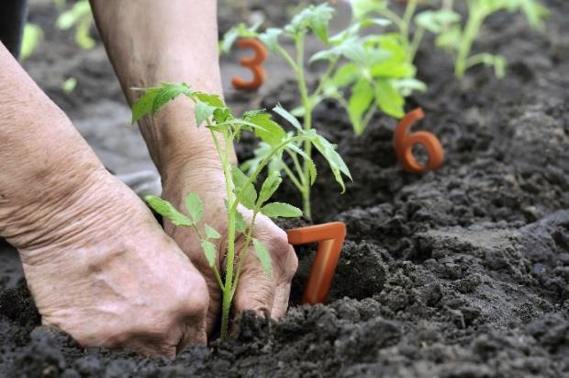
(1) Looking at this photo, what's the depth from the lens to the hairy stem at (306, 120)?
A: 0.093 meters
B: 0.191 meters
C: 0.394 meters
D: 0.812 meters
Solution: D
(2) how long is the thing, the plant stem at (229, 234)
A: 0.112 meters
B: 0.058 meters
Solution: A
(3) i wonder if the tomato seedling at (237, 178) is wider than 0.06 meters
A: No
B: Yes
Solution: B
